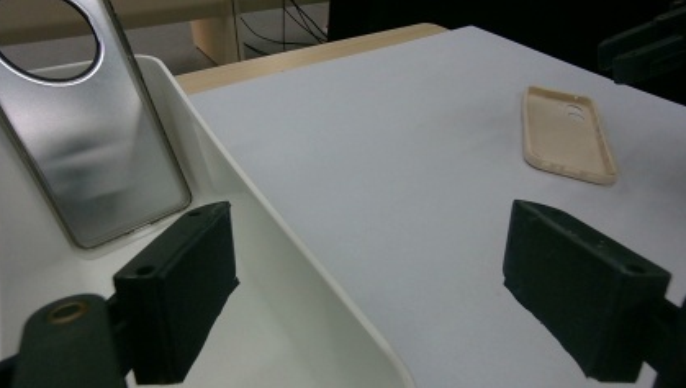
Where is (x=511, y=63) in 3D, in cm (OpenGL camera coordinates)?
(25.3, 19.6, -53.0)

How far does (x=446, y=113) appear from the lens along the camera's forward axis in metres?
0.41

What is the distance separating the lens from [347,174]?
317 millimetres

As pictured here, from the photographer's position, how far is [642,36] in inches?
11.00

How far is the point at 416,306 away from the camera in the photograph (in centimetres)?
22.6

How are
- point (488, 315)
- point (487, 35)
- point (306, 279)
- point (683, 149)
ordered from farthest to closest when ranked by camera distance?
point (487, 35) → point (683, 149) → point (488, 315) → point (306, 279)

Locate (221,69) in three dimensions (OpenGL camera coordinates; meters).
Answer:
(-0.170, 0.175, -0.497)

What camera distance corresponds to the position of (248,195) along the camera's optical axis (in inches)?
6.47

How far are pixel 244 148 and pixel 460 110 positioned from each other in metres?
0.25

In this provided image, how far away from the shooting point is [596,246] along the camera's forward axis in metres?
0.07

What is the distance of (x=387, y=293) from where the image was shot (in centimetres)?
23.2

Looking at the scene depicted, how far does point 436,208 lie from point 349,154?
0.319 ft

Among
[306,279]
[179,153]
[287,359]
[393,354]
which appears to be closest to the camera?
[393,354]

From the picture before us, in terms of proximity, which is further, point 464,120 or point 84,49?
point 84,49

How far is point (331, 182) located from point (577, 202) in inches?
8.66

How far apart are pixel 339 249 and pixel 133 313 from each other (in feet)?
0.64

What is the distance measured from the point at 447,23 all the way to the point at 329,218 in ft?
4.12

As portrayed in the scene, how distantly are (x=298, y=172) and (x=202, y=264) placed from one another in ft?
0.77

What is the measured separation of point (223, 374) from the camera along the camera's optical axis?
18.8 centimetres

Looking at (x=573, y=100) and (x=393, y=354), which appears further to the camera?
(x=573, y=100)

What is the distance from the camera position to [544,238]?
0.272ft

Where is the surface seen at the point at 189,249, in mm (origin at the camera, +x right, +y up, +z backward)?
(-32, -12, -74)

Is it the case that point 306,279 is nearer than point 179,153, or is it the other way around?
point 306,279
